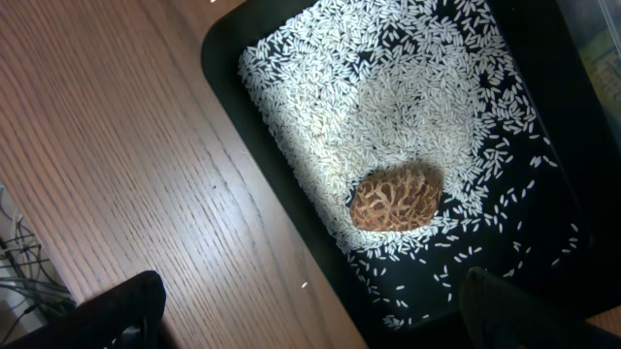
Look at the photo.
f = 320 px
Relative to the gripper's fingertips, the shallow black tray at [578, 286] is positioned 191mm to the right, 98mm down and 95mm forward.
